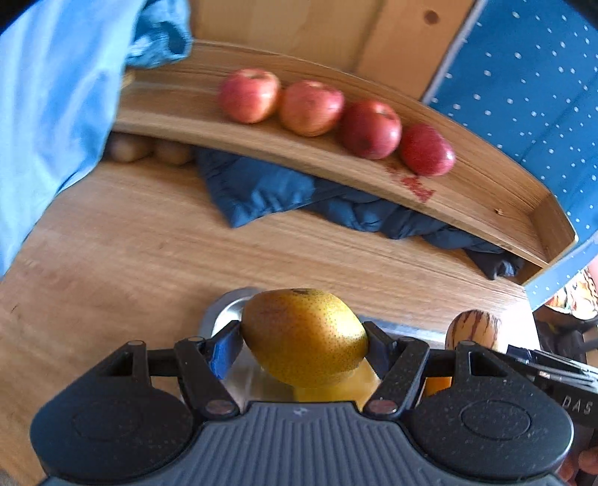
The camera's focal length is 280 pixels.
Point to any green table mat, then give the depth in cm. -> This photo doesn't show any green table mat.
Measure the straight-line distance from the table at x=150, y=243 to the spot at pixel x=210, y=300. Tell me briefly. -> Best guess: 8 cm.
In three-dimensional space, how far apart are the spot at pixel x=360, y=74 and the tray at x=224, y=310? Tell me briefly. -> 30 cm
